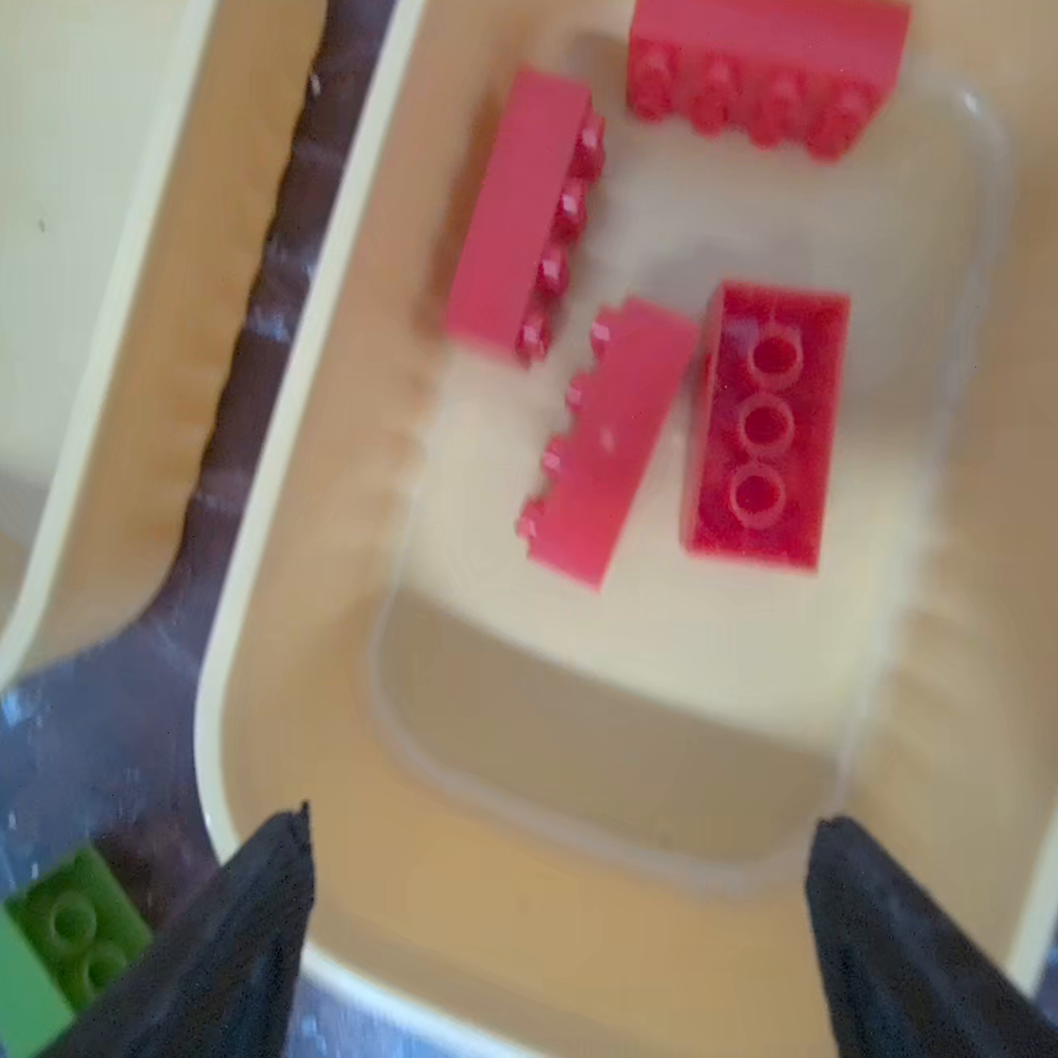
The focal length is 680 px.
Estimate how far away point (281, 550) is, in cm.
14.2
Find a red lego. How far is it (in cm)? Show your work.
Pixel: (768, 53)
Endpoints: (631, 28), (893, 85)
Size in the image = √((893 - 631)² + (85 - 28)²) = 268 px
Actual size ≈ 6.2 cm
Distance = focal length × actual size / size in the image = 680 × 6.2 / 268 = 15.7 cm
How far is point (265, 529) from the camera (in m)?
0.135
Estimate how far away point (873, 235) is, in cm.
18.6
